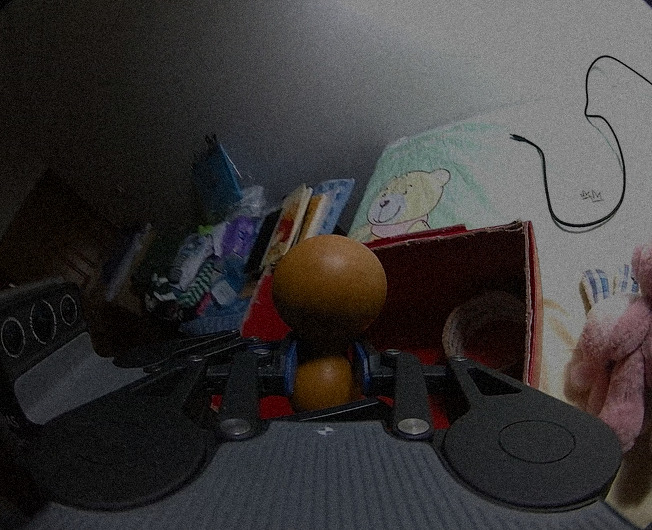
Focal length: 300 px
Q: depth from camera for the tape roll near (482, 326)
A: 10.5 in
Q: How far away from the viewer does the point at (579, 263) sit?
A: 9.2 in
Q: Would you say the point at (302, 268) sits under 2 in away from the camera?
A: no
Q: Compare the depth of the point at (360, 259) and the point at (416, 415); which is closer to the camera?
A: the point at (416, 415)
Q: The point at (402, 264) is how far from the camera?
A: 10.5 in
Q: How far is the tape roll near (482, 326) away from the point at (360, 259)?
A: 8.6 in
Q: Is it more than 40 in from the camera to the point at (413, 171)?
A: no
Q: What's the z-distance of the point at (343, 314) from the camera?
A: 4.1 in
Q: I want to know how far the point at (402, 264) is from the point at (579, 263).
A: 7.7 in
